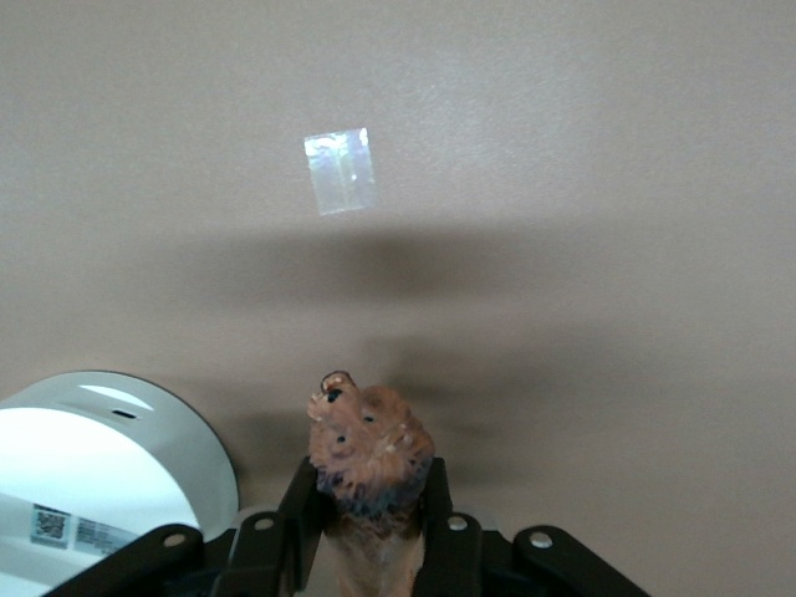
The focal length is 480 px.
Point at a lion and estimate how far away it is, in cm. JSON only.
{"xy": [368, 458], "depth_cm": 13.7}
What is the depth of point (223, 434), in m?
0.211
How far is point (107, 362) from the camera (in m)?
0.204
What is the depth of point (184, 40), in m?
0.175
